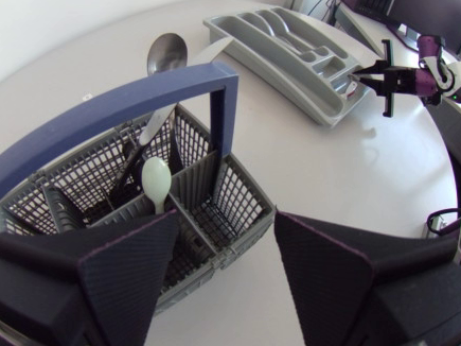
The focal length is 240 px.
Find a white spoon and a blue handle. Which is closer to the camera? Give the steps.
White spoon: pixel (156, 177), depth ≈ 17.1 cm
Blue handle: pixel (98, 124), depth ≈ 9.3 cm
Comparison: 9.3 < 17.1
Closer to the camera: blue handle
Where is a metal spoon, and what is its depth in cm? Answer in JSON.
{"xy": [166, 53], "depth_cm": 20.3}
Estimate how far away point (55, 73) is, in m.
0.412
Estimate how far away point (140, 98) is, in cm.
10.3
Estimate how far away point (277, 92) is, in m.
0.448
